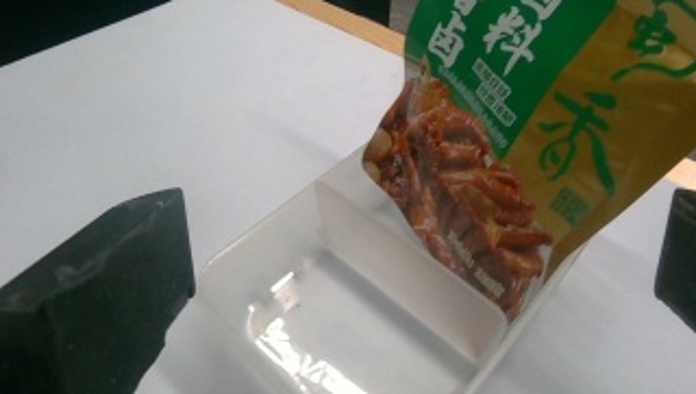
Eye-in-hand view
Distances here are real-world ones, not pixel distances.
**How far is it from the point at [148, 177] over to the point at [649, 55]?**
I get 341 mm.

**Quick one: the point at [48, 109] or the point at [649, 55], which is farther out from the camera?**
It's the point at [48, 109].

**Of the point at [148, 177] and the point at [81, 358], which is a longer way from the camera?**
The point at [148, 177] is more distant.

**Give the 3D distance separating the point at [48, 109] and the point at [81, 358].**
I'd say 458 mm.

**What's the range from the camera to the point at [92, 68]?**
Roughly 484 mm.

